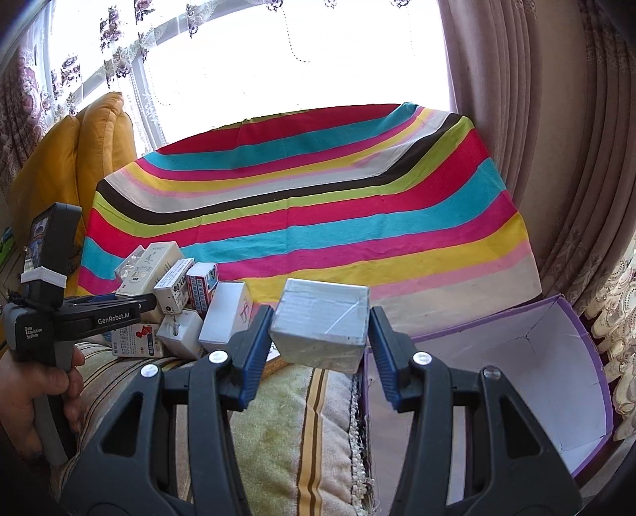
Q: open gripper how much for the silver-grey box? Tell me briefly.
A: Around 4.3 cm, I'd say.
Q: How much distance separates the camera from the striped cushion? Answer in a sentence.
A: I'd say 13.5 cm.
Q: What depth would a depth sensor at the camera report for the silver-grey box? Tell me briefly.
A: Estimated at 10.4 cm.
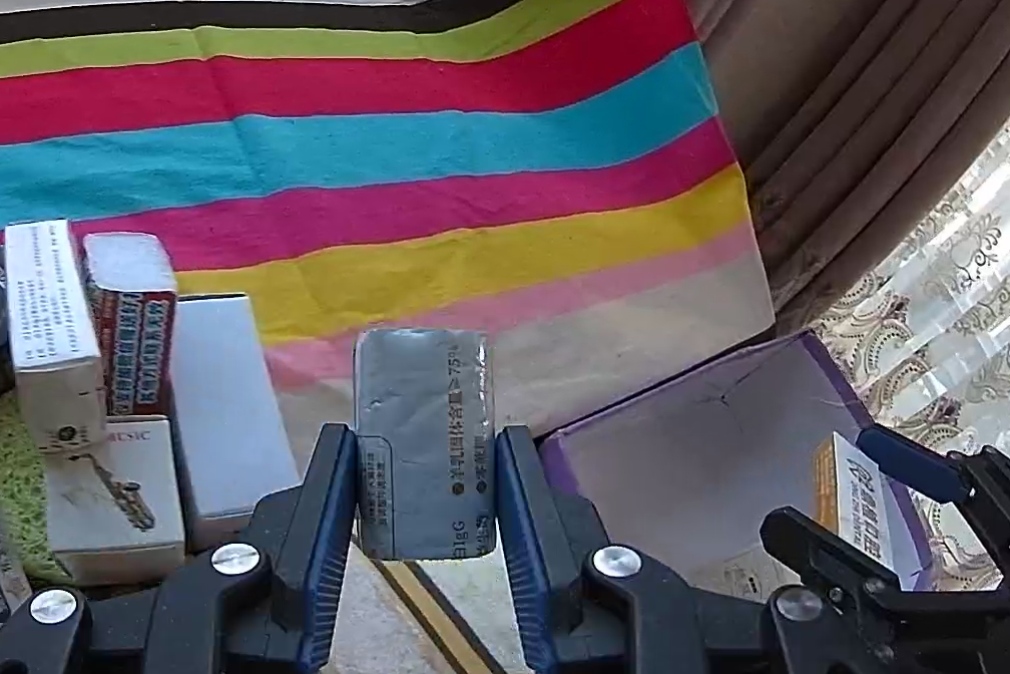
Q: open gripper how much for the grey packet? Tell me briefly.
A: Around 2.5 cm, I'd say.
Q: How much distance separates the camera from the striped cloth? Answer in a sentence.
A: I'd say 35.2 cm.
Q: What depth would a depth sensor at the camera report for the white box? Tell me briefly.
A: Estimated at 19.6 cm.
